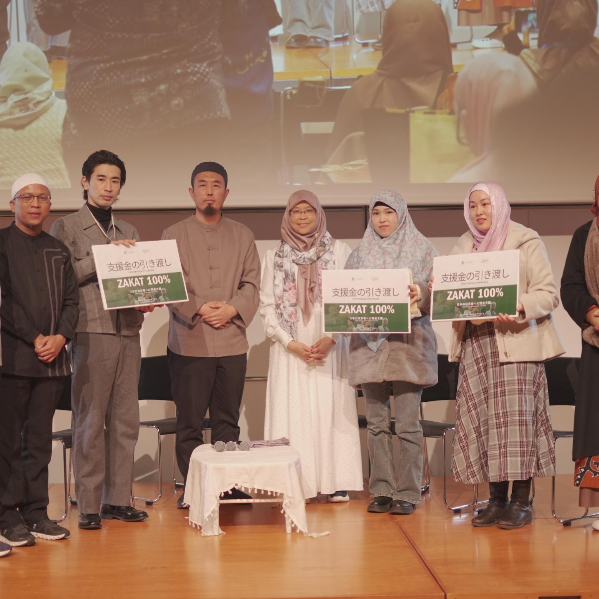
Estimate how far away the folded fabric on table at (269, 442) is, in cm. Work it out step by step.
Edge pixels: (250, 443), (289, 441)
Real span ≈ 20.7 cm
Span in pixels = √((289 - 250)² + (443 - 441)²) = 39 px
Focal length ≈ 770 px
Depth = focal length · real span / span in pixels = 770 · 20.7 / 39 = 408.7 cm
